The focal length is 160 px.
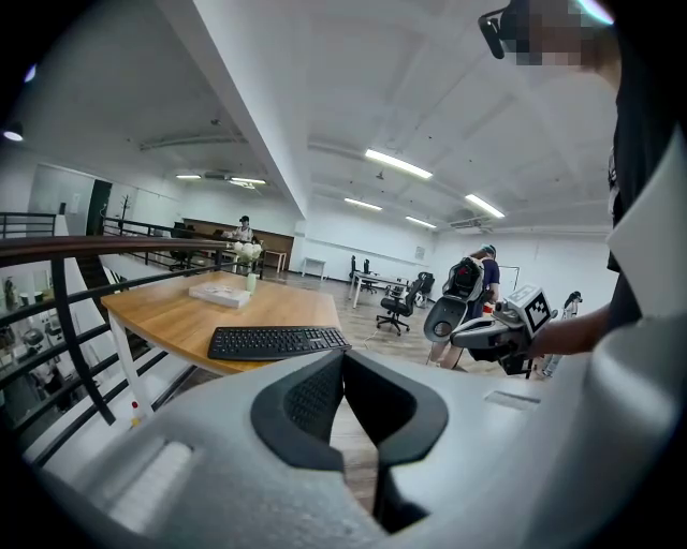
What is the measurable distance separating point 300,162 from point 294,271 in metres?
3.940

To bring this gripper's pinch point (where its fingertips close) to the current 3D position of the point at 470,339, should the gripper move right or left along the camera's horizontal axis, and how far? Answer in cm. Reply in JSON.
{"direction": "right", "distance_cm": 22.2}

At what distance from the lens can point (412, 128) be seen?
7.184 ft

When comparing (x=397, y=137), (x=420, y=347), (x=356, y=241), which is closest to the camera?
(x=420, y=347)

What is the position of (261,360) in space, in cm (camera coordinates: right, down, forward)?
(-22.5, 25.2, 39.1)

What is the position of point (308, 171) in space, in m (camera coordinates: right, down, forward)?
(-0.940, -2.859, 4.115)

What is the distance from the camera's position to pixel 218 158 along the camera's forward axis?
3.587 m

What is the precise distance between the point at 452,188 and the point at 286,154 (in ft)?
13.540

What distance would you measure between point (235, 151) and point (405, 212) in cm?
589.2

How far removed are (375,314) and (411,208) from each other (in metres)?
4.272

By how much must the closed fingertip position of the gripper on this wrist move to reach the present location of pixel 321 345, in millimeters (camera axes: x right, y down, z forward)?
(-76, 197, 399)

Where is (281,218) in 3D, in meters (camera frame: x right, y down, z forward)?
(-2.269, -2.017, 5.751)

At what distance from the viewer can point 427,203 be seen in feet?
15.678

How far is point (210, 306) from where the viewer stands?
1.971 ft

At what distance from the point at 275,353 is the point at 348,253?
5890 mm

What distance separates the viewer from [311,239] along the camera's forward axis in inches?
235.53

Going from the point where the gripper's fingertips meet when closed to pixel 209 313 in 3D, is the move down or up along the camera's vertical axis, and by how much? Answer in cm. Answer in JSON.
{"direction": "down", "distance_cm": 12.1}

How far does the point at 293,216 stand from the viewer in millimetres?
5818

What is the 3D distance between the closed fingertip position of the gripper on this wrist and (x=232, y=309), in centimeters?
74.4

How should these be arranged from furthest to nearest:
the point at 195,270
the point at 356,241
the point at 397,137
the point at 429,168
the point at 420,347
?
the point at 356,241
the point at 429,168
the point at 397,137
the point at 420,347
the point at 195,270

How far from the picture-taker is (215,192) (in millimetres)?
4993

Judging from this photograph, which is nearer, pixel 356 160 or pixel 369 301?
pixel 356 160

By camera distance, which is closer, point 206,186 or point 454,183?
point 454,183

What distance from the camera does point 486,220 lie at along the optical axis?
3.728m

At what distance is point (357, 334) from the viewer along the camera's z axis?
93.49 inches

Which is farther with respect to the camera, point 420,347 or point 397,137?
point 397,137

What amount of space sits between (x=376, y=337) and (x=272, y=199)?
586.0 cm
